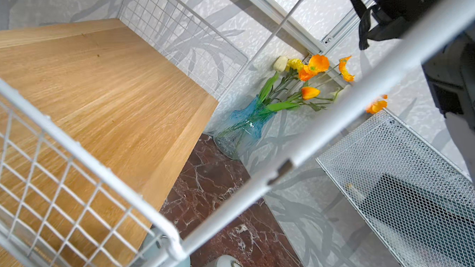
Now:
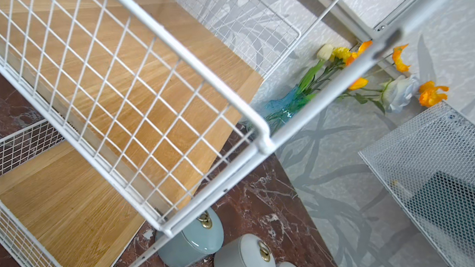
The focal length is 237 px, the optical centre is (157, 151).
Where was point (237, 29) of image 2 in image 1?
[196, 45]
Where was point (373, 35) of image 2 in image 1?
[322, 47]
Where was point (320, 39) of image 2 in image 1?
[275, 52]
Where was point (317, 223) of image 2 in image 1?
[284, 227]
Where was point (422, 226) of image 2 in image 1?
[374, 227]
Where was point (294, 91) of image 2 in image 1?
[255, 101]
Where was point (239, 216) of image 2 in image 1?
hidden
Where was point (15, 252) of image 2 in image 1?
out of view
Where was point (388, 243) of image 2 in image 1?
[348, 242]
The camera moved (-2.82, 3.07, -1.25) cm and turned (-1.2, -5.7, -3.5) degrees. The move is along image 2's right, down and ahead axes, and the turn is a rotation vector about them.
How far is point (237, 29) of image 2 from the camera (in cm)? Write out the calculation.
Match in image 1: (196, 45)
Lens distortion: small, but non-square pixels can throw off triangulation
Depth ≈ 61.4 cm
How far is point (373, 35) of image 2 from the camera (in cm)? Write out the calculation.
Match in image 1: (322, 47)
Lens distortion: small, but non-square pixels can throw off triangulation
Depth ≈ 65.4 cm
